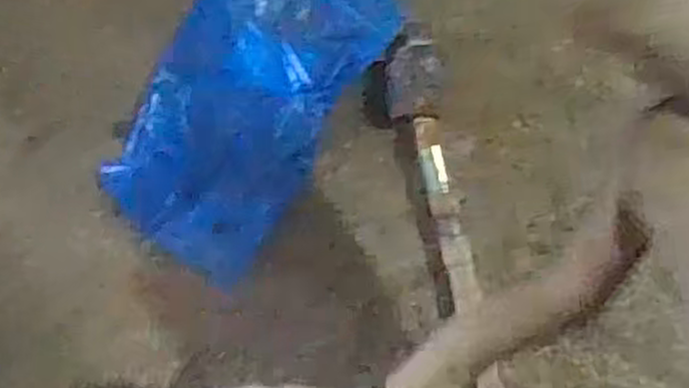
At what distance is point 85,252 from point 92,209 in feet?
0.086

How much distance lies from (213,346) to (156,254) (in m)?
0.063

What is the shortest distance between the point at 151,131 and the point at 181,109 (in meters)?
0.022

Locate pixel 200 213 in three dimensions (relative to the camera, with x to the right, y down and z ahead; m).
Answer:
(-0.084, 0.011, 0.461)

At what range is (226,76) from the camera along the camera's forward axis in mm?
459

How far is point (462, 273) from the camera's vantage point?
0.460 meters

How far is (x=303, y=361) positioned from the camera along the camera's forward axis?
1.518 feet

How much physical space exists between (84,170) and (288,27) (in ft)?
0.484

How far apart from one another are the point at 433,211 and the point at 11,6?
276 mm

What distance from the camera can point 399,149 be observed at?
0.471m

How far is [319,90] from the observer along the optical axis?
464 mm

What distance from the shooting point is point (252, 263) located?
465 mm

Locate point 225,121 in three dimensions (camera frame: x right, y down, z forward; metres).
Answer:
(-0.069, -0.042, 0.461)

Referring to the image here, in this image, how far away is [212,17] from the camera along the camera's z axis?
454 mm

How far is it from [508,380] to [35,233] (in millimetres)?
287

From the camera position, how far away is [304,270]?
0.468 metres

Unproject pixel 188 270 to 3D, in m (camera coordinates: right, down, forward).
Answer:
(-0.091, 0.045, 0.462)

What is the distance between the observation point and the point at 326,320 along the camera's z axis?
46.6 cm
